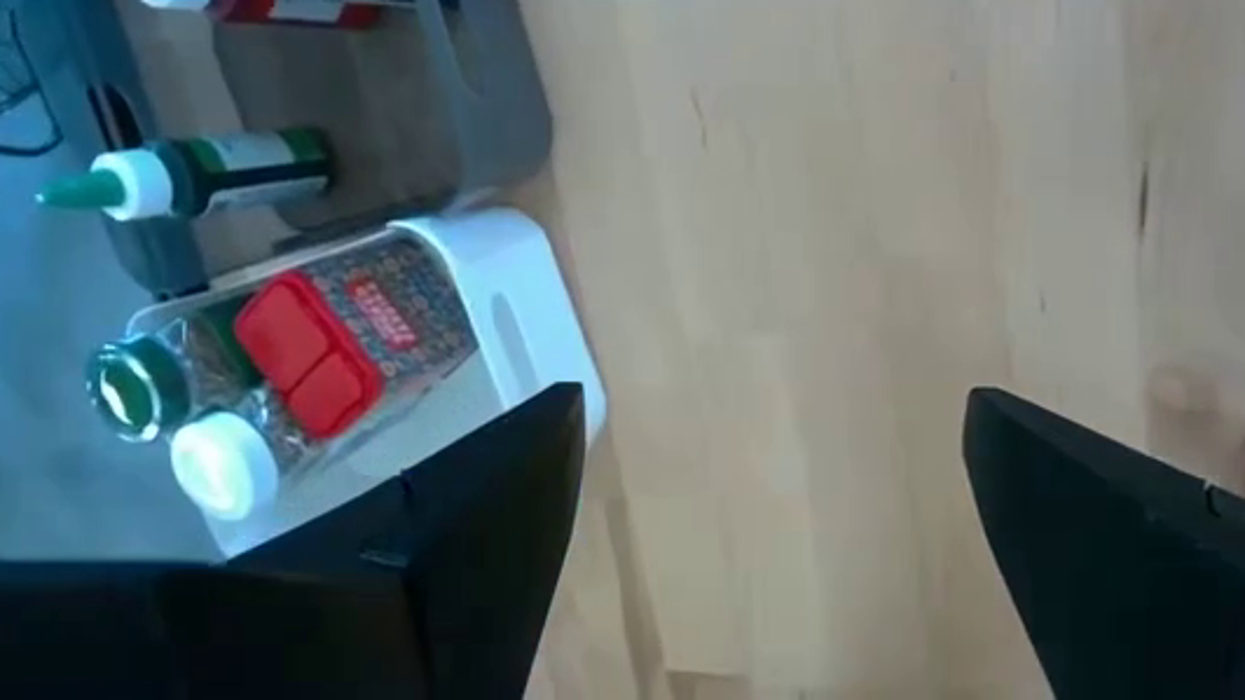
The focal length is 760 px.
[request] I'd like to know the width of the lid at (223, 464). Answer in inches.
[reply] Close to 1.5 inches.
